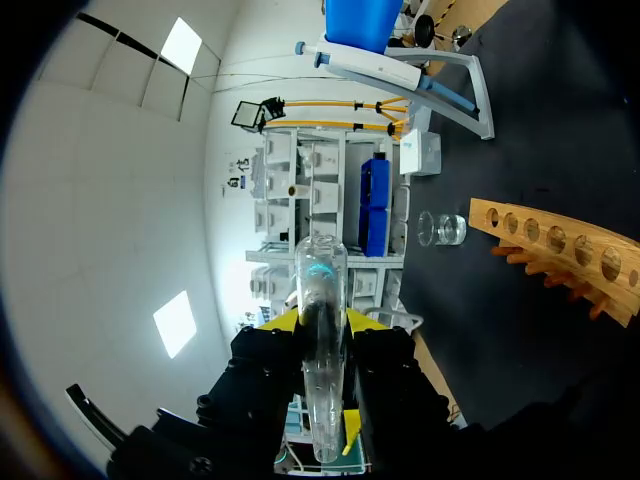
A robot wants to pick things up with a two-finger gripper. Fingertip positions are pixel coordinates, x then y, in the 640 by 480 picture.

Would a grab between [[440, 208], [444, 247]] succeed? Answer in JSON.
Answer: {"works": true}

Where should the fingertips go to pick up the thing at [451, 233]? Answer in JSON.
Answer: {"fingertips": [[436, 251], [438, 206]]}

